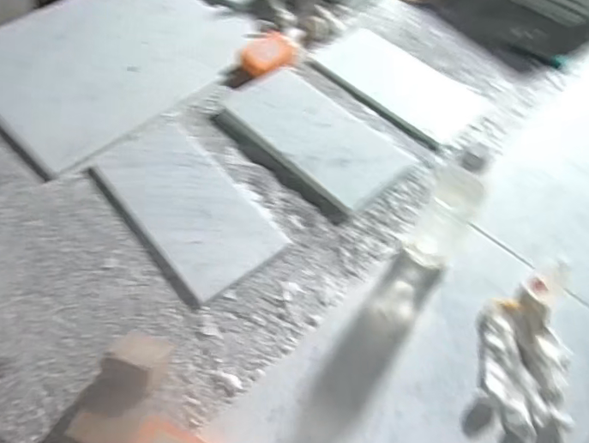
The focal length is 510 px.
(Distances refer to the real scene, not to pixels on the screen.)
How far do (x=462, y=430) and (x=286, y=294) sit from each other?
0.26 m

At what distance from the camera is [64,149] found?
788 millimetres

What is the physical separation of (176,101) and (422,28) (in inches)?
21.56

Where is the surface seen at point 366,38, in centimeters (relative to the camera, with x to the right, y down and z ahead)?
(14.1, -36.0, 102.0)

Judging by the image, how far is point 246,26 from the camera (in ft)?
3.34

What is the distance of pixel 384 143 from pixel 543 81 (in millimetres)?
384

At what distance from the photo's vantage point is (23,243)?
69.7cm

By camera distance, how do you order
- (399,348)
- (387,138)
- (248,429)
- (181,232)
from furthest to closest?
(387,138) > (181,232) > (399,348) > (248,429)

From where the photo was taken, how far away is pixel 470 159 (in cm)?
55.6

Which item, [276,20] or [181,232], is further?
[276,20]

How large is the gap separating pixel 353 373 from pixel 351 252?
7.03 inches

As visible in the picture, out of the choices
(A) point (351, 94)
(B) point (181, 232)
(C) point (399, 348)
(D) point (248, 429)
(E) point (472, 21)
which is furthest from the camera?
(E) point (472, 21)

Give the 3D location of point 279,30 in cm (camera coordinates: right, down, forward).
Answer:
(-2.9, -37.0, 99.6)

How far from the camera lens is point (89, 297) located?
64.9 centimetres

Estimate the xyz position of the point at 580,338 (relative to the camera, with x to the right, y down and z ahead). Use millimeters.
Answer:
(360, 148, 657)

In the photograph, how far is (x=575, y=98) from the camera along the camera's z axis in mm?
955

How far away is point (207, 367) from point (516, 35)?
92.6 centimetres

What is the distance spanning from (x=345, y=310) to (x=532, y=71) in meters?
0.67

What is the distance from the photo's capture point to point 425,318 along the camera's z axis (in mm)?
649

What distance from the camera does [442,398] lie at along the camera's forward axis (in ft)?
1.92

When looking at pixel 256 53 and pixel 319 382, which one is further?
pixel 256 53

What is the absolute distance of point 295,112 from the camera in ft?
2.82

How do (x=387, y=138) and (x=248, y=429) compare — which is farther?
(x=387, y=138)
